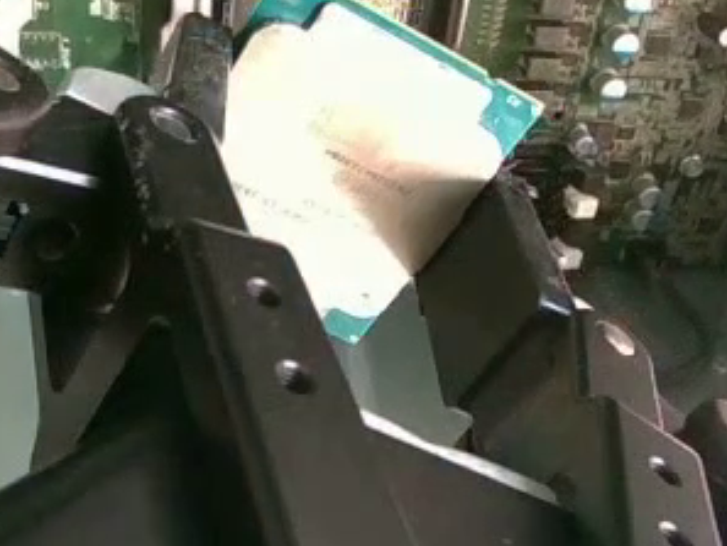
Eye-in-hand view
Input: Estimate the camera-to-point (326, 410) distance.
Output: 78 mm
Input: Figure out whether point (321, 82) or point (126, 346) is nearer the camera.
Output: point (126, 346)
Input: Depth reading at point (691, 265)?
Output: 358 mm
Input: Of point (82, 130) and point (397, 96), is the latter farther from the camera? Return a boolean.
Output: true
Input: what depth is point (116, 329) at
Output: 97 mm
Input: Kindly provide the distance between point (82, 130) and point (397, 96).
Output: 48 mm
